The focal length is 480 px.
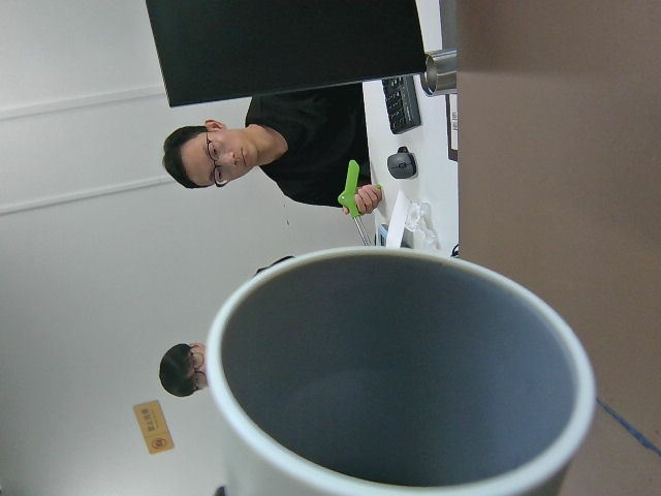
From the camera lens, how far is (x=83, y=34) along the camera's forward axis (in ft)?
6.985

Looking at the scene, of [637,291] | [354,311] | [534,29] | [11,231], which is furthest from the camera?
[11,231]

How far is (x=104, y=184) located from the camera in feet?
7.773

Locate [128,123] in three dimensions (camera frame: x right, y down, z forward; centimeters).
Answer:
(-97.9, -59.2, 229.8)

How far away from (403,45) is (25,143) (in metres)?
2.249

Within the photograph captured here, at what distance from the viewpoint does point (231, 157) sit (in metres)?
1.355

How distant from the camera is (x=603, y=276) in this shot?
0.429m

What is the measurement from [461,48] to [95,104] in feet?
7.012

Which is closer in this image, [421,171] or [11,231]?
[421,171]

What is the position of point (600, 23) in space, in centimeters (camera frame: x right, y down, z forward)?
(20.9, -17.4, 37.1)

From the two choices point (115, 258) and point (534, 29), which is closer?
point (534, 29)

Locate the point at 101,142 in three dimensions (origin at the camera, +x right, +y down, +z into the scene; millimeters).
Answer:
(-1110, -503, 2301)

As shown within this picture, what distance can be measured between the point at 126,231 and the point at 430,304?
257.4 cm

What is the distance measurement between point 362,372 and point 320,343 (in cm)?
1.9

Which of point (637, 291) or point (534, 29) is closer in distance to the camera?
point (637, 291)

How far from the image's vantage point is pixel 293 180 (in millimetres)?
1510

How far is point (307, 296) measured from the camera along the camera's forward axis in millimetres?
136

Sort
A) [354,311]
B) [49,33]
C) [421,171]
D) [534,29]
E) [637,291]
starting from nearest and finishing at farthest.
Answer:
[354,311]
[637,291]
[534,29]
[421,171]
[49,33]

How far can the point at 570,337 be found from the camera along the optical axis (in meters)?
0.114

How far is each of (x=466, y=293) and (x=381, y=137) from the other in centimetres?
112.0

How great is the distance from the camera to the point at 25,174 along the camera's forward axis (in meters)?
2.277

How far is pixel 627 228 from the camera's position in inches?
15.38
